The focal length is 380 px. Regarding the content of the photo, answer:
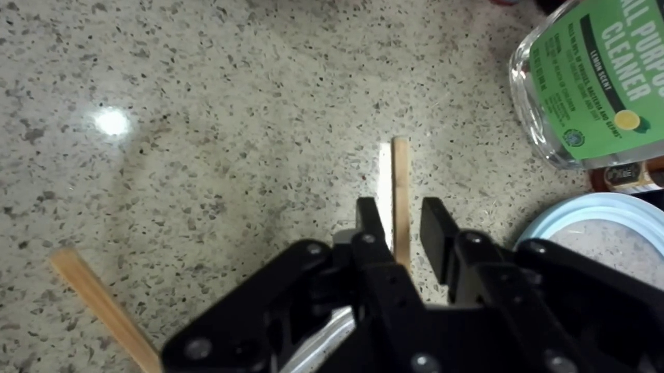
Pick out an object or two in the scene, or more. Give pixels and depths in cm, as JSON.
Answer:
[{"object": "speckled grey stone counter", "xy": [234, 103], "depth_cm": 22.7}]

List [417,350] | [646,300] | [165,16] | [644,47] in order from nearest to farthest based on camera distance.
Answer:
[417,350] → [646,300] → [644,47] → [165,16]

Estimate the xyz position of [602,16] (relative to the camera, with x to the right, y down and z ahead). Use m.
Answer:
(0.148, -0.095, 0.211)

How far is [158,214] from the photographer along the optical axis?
204 millimetres

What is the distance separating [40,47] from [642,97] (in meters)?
0.324

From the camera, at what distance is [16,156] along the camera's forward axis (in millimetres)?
193

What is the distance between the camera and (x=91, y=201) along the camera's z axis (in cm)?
19.7

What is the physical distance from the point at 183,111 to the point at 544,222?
9.48 inches

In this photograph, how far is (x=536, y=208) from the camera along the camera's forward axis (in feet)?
0.882

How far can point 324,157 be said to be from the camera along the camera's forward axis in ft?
0.770

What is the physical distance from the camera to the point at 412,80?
10.36 inches

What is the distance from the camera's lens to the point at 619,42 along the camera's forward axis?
20.3 centimetres

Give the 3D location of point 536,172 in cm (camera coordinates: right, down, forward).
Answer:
(14.6, -1.0, 27.5)

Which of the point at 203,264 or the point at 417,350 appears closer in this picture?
the point at 417,350

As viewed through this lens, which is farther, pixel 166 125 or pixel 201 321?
pixel 166 125

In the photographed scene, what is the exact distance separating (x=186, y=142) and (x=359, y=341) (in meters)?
0.168

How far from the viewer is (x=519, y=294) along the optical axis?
3.65 inches

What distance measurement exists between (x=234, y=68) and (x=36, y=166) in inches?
4.58
